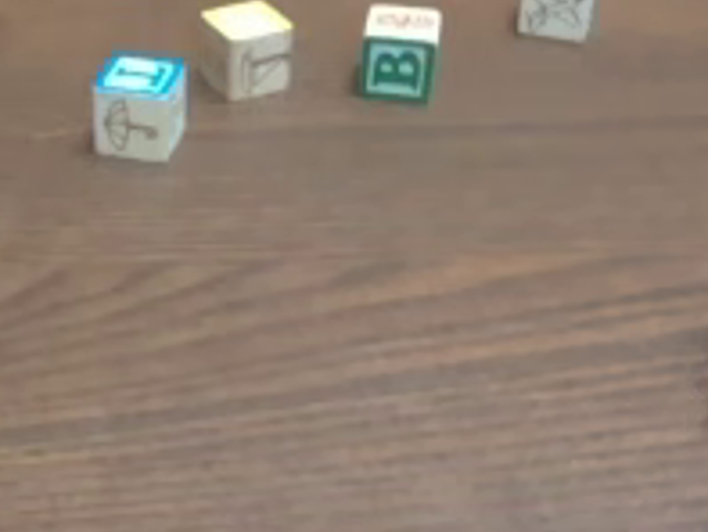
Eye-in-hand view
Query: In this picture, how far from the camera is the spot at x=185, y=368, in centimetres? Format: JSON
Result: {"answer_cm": 36.1}
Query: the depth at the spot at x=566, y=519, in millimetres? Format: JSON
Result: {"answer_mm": 330}
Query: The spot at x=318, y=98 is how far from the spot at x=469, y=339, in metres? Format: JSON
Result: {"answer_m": 0.160}
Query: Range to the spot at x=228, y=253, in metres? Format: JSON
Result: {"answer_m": 0.411}
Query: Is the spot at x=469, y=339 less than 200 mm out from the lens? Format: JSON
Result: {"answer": false}
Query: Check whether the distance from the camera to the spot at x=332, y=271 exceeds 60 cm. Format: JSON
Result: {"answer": false}
